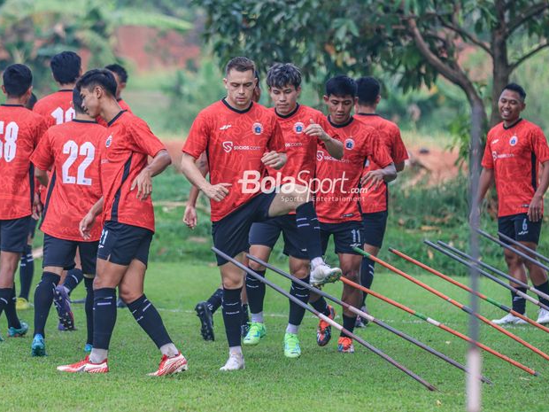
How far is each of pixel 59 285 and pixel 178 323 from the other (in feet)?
4.52

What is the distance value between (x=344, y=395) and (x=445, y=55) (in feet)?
63.1

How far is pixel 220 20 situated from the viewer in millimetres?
28640

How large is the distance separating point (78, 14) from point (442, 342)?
4246cm

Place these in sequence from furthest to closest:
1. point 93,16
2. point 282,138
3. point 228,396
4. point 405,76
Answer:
1. point 93,16
2. point 405,76
3. point 282,138
4. point 228,396

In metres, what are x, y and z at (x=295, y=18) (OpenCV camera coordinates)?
(0.27, -2.45, 27.00)

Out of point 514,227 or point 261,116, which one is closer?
point 261,116

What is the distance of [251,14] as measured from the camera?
2830 cm

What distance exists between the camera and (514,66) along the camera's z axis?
2936 cm

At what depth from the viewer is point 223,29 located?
2869cm

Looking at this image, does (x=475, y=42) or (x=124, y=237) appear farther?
(x=475, y=42)

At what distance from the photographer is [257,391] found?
1273 centimetres

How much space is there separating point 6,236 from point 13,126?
35.2 inches

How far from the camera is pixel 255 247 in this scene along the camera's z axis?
55.0 feet

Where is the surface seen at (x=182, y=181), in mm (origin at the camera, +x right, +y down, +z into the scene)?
(-1788, -484, 40436)

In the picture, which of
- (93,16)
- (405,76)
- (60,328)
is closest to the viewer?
(60,328)

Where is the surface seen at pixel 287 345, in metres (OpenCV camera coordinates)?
(0.10, 1.06, 15.81)

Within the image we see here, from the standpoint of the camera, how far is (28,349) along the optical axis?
15.8 meters

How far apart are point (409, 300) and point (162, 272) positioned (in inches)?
197

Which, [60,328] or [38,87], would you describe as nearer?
[60,328]

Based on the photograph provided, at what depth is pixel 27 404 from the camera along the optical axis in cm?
1180

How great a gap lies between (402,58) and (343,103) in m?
11.9

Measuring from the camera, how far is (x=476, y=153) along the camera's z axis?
7977 millimetres
